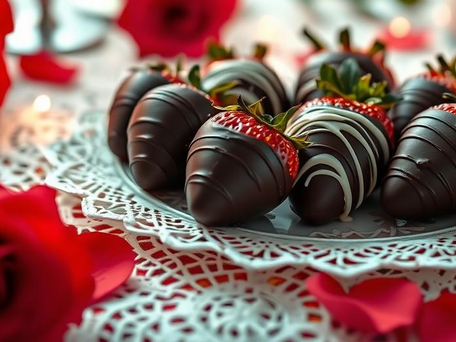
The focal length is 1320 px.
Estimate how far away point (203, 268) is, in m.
0.513
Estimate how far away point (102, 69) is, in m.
0.726
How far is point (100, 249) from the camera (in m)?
0.514
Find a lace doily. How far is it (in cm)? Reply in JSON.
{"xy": [338, 239], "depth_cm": 51.3}
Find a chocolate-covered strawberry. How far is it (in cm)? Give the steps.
Location: (341, 144)
Endpoints: (321, 223), (359, 67)
Size in pixels = √((359 - 321)² + (223 - 67)²) = 161 px
Real size ≈ 6.4 cm
Distance from the camera = focal length · real size / size in pixels = 1320 · 6.4 / 161 = 52.5 cm
